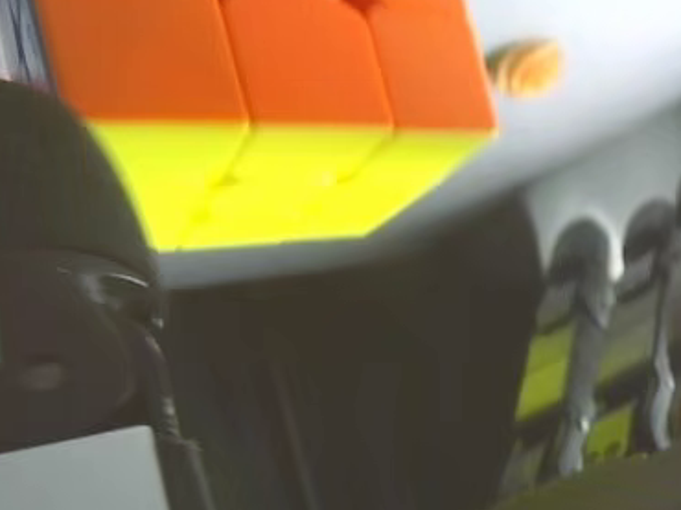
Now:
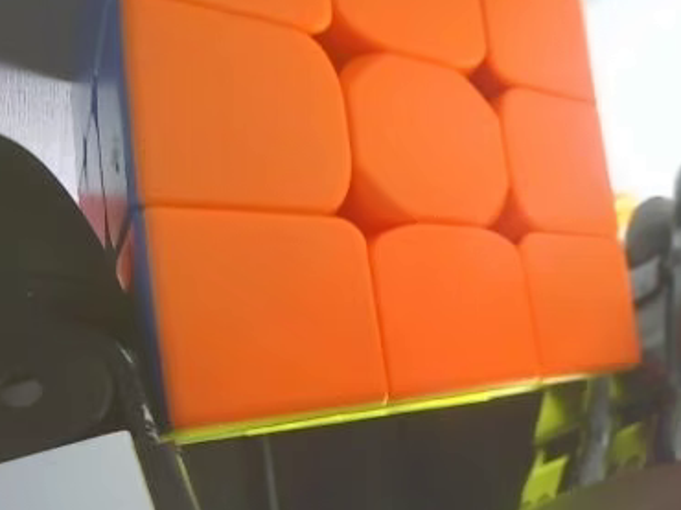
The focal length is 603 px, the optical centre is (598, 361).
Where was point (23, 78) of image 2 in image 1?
out of view
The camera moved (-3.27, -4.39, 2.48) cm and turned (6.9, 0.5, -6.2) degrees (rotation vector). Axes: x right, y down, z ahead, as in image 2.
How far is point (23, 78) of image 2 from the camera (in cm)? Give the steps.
Same point in image 1: out of view, so can't triangulate
Depth ≈ 14.5 cm
